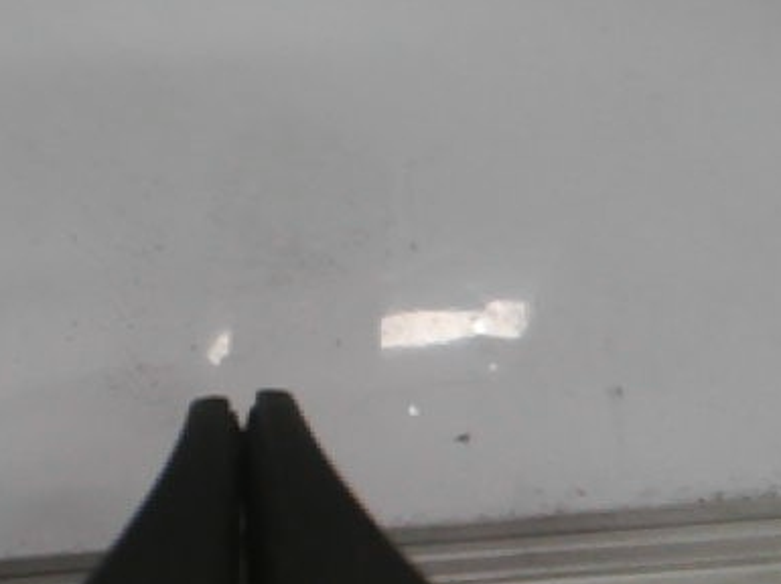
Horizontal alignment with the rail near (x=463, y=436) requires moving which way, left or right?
Right
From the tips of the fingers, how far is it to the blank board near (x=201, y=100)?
6.1 centimetres
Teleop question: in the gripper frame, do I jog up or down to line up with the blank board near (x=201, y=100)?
Up
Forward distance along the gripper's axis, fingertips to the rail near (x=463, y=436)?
3.1 centimetres
